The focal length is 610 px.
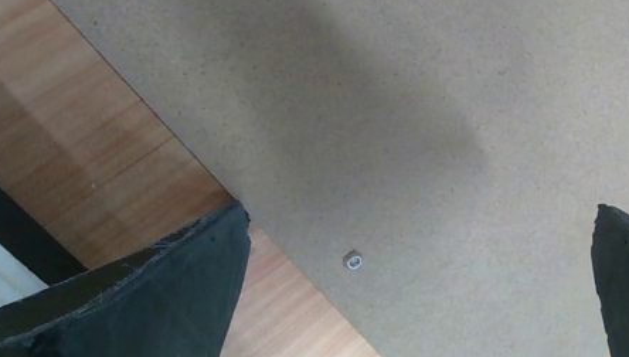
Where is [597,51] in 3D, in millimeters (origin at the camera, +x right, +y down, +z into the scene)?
(85, -38, 171)

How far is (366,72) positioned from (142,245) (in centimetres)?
6.7

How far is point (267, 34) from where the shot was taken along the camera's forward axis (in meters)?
0.140

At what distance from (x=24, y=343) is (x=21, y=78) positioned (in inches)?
2.78

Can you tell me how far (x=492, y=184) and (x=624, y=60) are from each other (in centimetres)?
5.8

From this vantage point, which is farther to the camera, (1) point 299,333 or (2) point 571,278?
(2) point 571,278

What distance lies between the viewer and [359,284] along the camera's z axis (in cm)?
17.8

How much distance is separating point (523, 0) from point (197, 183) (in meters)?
0.096

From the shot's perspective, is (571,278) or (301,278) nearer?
(301,278)

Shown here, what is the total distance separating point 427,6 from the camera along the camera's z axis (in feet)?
0.488

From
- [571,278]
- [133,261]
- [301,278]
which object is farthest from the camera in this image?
[571,278]

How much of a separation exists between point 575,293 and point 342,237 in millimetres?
102

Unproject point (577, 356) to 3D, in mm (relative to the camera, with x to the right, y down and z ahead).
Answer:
(102, 70, 229)

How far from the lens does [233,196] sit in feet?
0.506

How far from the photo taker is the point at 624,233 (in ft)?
0.387

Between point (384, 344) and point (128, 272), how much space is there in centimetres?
10.6

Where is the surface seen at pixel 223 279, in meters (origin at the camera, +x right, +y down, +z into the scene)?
(-0.019, 0.022, 0.142)

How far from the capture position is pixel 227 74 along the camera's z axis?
0.464 ft

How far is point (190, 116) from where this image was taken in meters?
0.143

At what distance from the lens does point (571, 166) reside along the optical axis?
0.612ft

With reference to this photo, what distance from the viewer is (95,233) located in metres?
0.148

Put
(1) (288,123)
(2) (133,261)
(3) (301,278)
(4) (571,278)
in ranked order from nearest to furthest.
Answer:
(2) (133,261) → (1) (288,123) → (3) (301,278) → (4) (571,278)

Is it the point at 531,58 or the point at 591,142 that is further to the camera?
the point at 591,142
